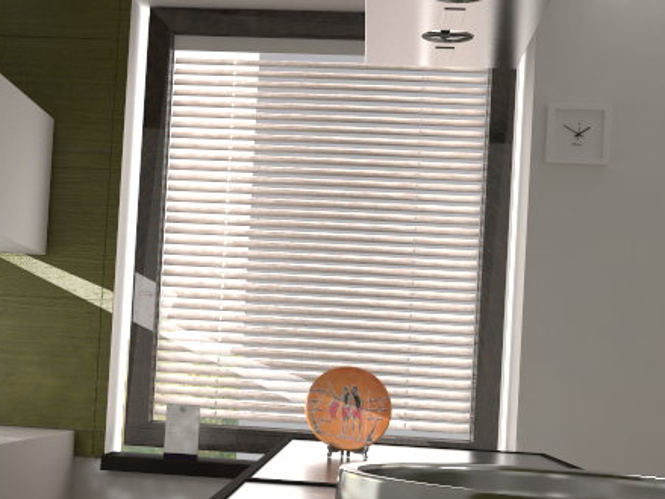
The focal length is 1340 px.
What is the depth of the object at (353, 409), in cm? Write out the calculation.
Opposite edges: (304, 408), (391, 408)
Real span ≈ 18.3 cm
Span in pixels = 391 - 304 = 87 px
Distance from the camera = focal length × real span / span in pixels = 1340 × 18.3 / 87 = 281.9 cm
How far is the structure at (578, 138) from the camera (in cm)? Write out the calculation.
Opposite edges: (546, 134), (611, 134)
Real span ≈ 19.1 cm
Span in pixels = 611 - 546 = 65 px
Distance from the camera = focal length × real span / span in pixels = 1340 × 19.1 / 65 = 393.8 cm
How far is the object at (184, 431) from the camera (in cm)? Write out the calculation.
Opposite edges: (184, 404), (180, 457)
Real span ≈ 16.8 cm
Span in pixels = √((184 - 180)² + (457 - 404)²) = 53 px
Distance from the camera = focal length × real span / span in pixels = 1340 × 16.8 / 53 = 424.8 cm
